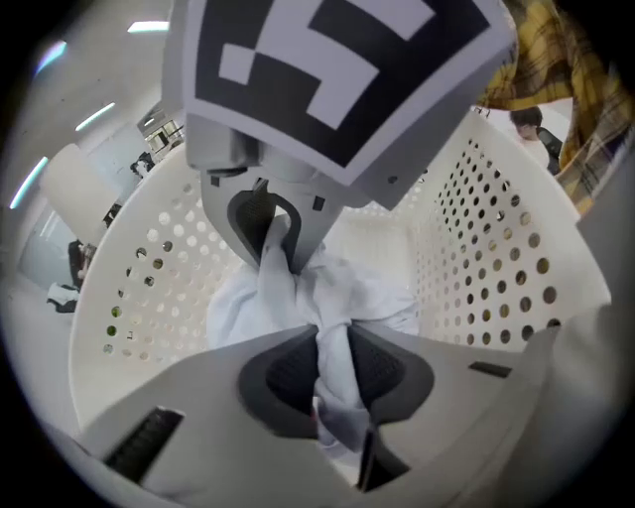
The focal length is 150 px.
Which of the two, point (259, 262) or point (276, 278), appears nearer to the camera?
point (276, 278)

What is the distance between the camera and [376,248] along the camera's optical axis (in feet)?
0.850

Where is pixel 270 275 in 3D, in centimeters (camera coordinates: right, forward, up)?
(-4.1, 10.1, -1.9)

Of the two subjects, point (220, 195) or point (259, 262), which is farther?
point (259, 262)

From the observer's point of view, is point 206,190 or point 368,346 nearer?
point 368,346

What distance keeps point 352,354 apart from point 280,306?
54 mm

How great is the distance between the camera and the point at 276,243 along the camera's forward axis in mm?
127

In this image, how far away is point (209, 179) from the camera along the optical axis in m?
0.080

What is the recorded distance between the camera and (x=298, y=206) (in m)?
0.100

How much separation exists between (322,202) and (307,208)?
0.039 ft

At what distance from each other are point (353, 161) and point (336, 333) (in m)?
0.082

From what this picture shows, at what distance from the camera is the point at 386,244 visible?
260 mm

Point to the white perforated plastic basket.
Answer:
(485,238)

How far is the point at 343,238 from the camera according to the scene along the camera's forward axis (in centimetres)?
26.5

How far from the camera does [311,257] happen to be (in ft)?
0.417

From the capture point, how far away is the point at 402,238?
0.260m

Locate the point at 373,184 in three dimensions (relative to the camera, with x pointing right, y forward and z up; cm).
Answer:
(1.9, 5.9, 2.7)
